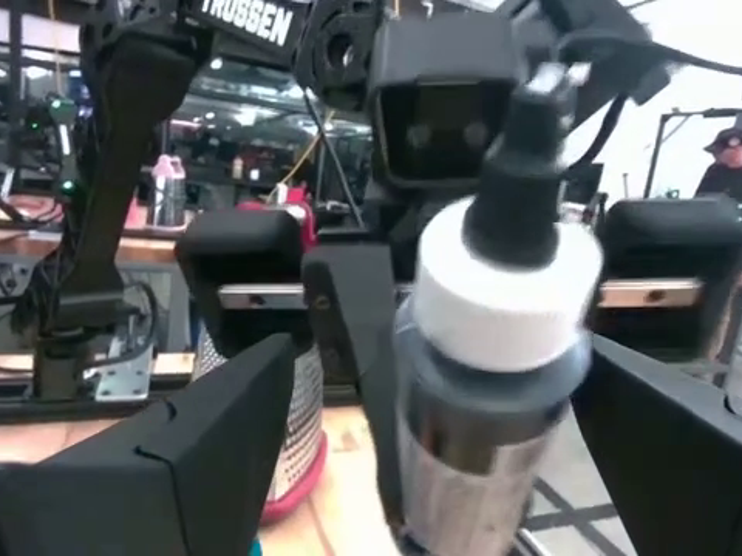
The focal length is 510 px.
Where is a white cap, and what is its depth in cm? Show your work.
Location: (496, 314)
Edges: (418, 270), (584, 309)
Size in pixels = √((584 - 418)² + (309 - 270)²) = 171 px
Physical size ≈ 2.4 cm
Distance = focal length · physical size / size in pixels = 510 · 2.4 / 171 = 7.2 cm
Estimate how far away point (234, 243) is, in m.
0.169
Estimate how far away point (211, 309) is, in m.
0.184
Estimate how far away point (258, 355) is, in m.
0.092
